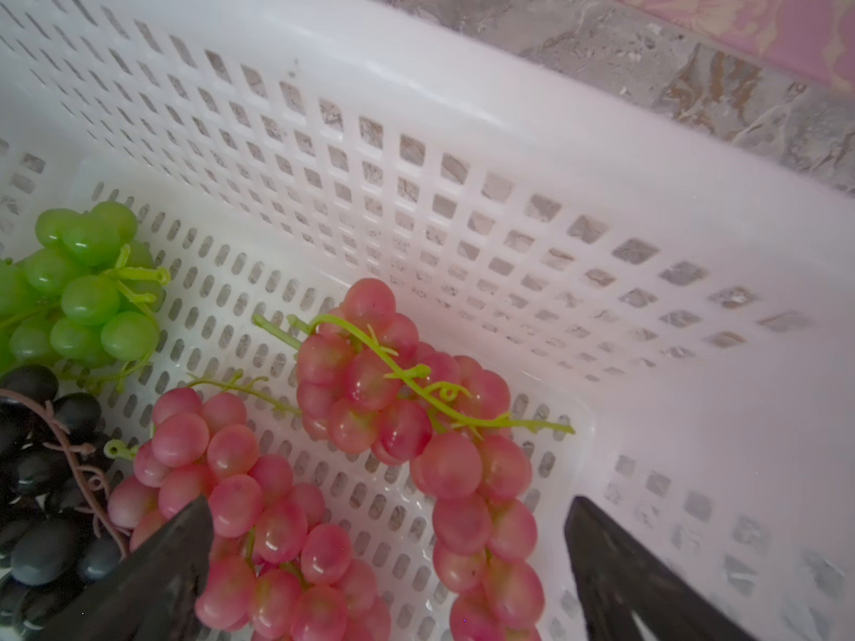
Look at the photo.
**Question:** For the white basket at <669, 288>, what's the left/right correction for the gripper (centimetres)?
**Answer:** 6.3 centimetres right.

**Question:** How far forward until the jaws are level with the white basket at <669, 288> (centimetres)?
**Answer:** Approximately 1.2 centimetres.

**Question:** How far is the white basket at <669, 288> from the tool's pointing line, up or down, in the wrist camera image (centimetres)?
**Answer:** 5.7 centimetres up.

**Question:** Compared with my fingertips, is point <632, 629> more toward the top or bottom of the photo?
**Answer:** Bottom.

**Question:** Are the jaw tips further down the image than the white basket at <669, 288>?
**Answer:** Yes.

